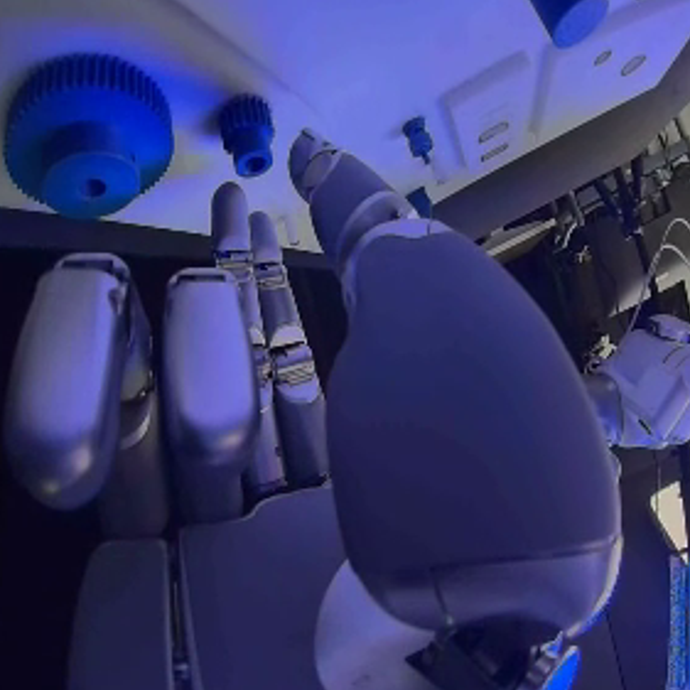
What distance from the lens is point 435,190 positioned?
285mm

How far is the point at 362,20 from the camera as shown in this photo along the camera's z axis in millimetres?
90

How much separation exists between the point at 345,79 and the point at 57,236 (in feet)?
0.508

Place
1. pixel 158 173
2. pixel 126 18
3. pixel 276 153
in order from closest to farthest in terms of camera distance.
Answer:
1. pixel 126 18
2. pixel 158 173
3. pixel 276 153

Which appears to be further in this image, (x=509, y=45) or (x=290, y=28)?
(x=509, y=45)

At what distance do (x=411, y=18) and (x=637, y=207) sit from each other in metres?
0.837

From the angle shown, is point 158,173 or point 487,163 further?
point 487,163

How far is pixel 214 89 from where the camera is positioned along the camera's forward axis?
100mm

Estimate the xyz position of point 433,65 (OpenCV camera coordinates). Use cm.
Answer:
(4.1, -10.2, 12.5)

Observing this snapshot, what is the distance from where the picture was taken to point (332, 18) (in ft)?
0.279

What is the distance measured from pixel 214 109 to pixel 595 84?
0.822 ft

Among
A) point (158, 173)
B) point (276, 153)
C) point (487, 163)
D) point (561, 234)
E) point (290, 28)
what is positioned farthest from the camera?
point (561, 234)

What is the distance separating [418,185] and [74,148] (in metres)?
0.243

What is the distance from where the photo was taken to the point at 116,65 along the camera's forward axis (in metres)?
0.070

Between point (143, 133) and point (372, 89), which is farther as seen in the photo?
point (372, 89)

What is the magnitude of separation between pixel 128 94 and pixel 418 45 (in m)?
0.110

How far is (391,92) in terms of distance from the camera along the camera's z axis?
13.7 cm

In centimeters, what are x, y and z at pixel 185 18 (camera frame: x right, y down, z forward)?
(-4.8, -7.5, 7.0)

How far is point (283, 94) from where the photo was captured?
11.6cm

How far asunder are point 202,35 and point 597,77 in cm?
24.2

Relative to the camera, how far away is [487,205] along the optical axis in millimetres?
416

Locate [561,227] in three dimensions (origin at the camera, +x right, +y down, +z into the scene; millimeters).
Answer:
(982, -403, 1265)

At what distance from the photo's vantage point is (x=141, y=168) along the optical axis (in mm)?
98
